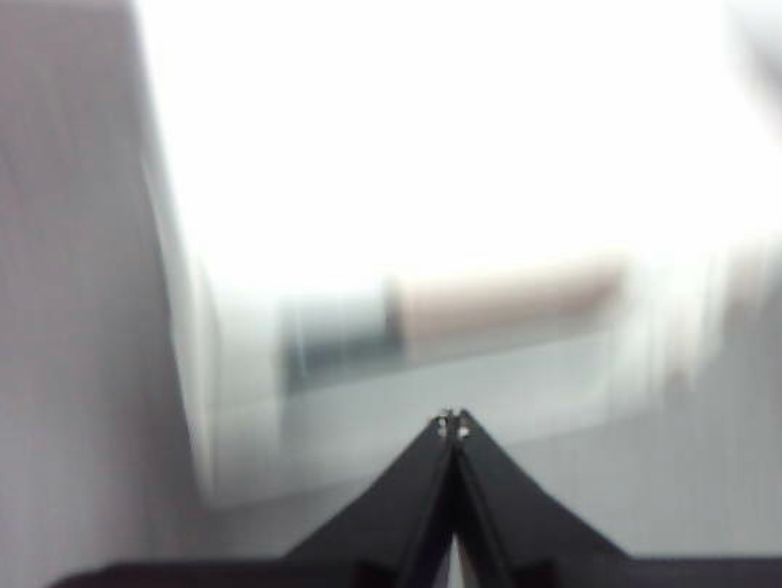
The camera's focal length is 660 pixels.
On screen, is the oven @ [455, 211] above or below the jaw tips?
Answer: above
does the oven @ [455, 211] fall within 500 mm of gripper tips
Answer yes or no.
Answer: yes
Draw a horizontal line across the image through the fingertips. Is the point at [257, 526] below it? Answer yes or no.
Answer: yes
